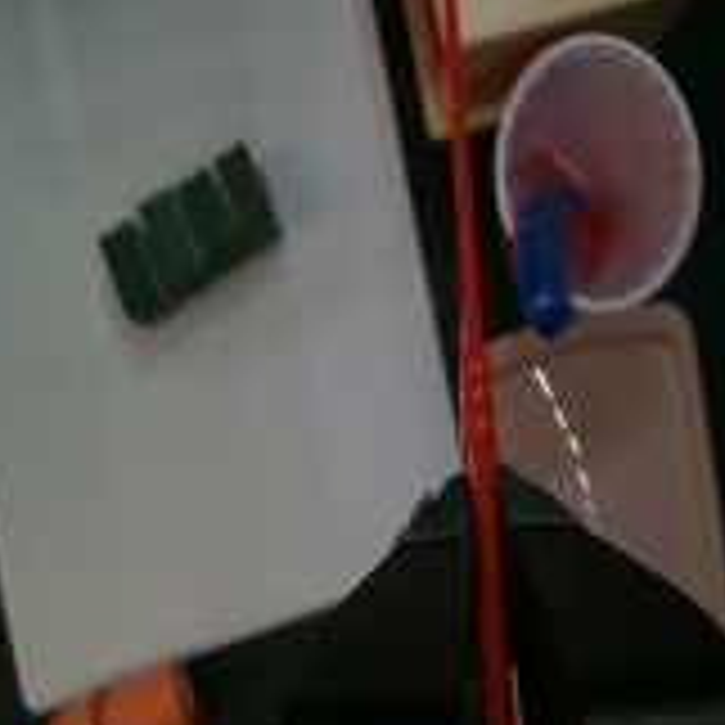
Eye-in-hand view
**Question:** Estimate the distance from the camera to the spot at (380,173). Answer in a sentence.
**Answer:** Relative to the camera, the spot at (380,173) sits at a depth of 442mm.

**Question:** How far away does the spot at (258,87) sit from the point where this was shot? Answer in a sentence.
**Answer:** Measured from the camera, the spot at (258,87) is 453mm away.

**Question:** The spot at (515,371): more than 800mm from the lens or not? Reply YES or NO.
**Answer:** NO

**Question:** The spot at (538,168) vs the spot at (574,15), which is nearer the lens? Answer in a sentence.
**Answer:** In the comparison between the spot at (538,168) and the spot at (574,15), the closer to the camera is the spot at (574,15).

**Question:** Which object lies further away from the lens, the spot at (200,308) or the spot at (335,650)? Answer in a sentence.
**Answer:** Comparing the spot at (335,650) and the spot at (200,308), the more distant object is the spot at (200,308).

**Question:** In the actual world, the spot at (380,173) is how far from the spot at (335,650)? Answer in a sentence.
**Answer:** The segment joining the spot at (380,173) and the spot at (335,650) has a length of 376mm.

